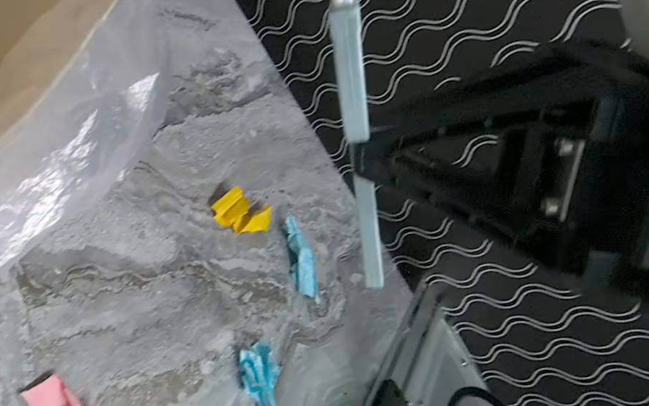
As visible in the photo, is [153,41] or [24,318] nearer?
[153,41]

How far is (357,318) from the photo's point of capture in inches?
26.61

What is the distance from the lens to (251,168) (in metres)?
0.607

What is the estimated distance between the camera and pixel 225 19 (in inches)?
26.28

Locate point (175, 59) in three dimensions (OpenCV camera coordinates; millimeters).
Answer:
(-184, -166, 563)

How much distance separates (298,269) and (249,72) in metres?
0.266

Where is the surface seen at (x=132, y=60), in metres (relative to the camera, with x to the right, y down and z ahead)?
(-0.082, -0.057, 0.190)

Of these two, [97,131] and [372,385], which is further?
[372,385]

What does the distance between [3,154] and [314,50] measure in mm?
668

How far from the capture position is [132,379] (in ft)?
1.305

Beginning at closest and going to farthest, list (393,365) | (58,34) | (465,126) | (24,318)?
(58,34) → (465,126) → (24,318) → (393,365)

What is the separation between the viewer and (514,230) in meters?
0.202

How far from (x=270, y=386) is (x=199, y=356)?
83mm

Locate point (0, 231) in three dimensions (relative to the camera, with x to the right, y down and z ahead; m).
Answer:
(-0.140, 0.012, 0.183)

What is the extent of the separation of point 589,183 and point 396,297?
1.937 ft

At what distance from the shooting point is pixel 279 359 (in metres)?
0.543

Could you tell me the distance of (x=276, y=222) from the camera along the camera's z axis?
61.4 cm

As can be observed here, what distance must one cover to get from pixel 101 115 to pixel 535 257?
0.598 ft

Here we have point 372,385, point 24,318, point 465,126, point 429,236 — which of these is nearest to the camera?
point 465,126

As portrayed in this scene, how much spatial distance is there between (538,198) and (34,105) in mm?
179

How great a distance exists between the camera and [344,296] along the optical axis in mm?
671

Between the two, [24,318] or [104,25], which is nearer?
[104,25]

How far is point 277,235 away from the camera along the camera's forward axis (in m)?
0.606
